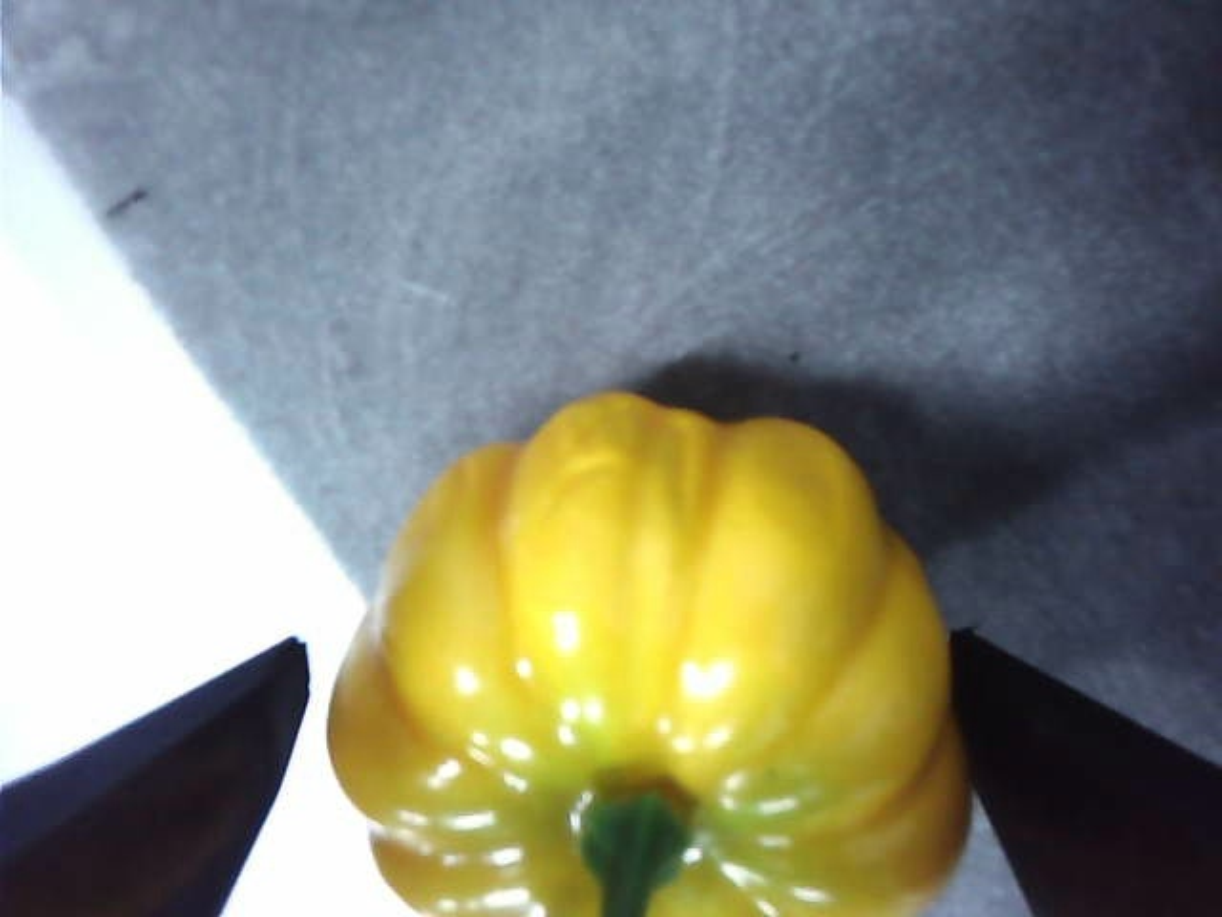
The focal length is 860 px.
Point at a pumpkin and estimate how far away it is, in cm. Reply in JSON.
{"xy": [650, 669], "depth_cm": 8.9}
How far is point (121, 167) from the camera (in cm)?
13.7
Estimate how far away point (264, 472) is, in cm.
15.0
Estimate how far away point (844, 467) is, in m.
0.104
